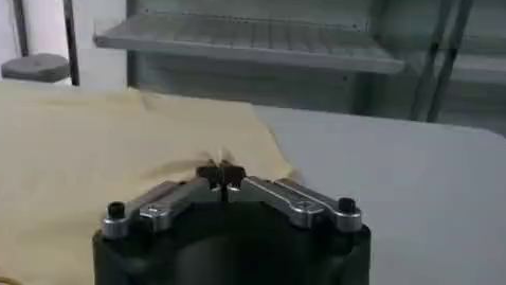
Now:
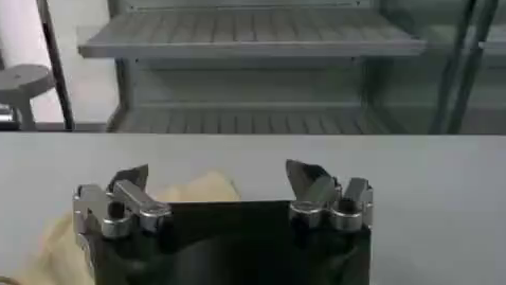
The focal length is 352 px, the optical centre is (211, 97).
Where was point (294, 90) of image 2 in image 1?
[288, 101]
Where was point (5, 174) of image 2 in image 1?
[19, 105]
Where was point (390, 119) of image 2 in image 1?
hidden
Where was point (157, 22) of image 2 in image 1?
[167, 24]
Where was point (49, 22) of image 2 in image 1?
[71, 11]
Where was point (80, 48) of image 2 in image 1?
[96, 37]
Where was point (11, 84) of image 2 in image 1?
[32, 69]
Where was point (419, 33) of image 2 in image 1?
[402, 55]
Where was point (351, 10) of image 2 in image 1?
[346, 31]
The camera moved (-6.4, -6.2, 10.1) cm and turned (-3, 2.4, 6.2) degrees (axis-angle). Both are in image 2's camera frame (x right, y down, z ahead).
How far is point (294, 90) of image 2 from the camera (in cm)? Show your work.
Same point in image 1: (288, 101)
Lens distortion: small
Without the rotation = (288, 101) rotated by (3, -2.4, -6.2) degrees = (272, 75)
Disparity in x = 272 - 294 = -22 px
Pixels from centre = 272 - 211 = 61 px
Depth = (focal length * move right - pixels from centre * move ahead) / disparity = (352 * (-6.4) - 61 * 10.1) / (-22) = (-2252.8 - 616.1) / (-22) = -2868.9 / (-22) = 130.4 cm
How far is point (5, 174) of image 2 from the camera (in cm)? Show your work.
Same point in image 1: (19, 105)
Lens distortion: small
Without the rotation = (19, 105) rotated by (3, -2.4, -6.2) degrees = (1, 109)
Disparity in y = 109 - 174 = -65 px
Pixels from centre = 109 - 97 = 12 px
Depth = (focal length * move down - pixels from centre * move ahead) / disparity = (352 * (-6.2) - 12 * 10.1) / (-65) = (-2182.4 - 121.2) / (-65) = -2303.6 / (-65) = 35.4 cm
